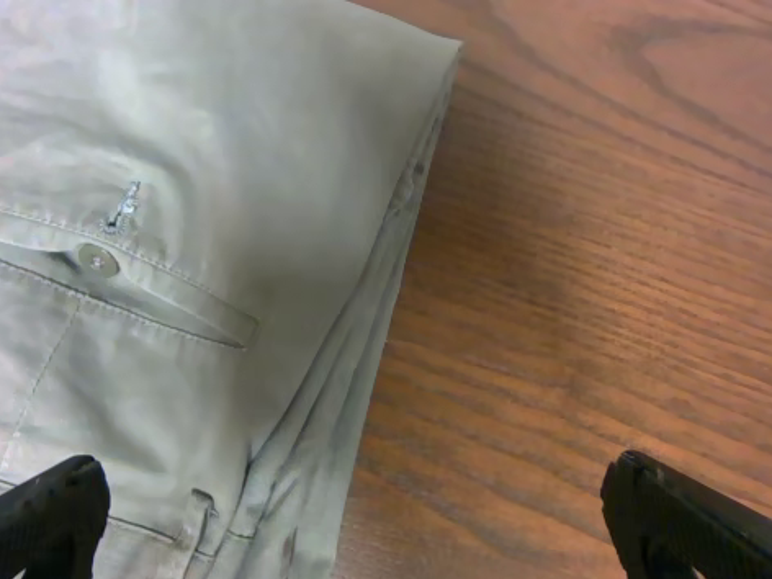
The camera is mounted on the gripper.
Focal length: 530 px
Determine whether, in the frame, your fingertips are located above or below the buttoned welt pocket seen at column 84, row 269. In the frame, the fingertips are below the buttoned welt pocket seen at column 84, row 269.
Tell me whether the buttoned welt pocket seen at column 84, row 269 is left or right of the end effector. I'd say left.
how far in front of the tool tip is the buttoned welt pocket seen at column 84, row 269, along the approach Something like 10.6 cm.
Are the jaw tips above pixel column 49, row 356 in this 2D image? No.
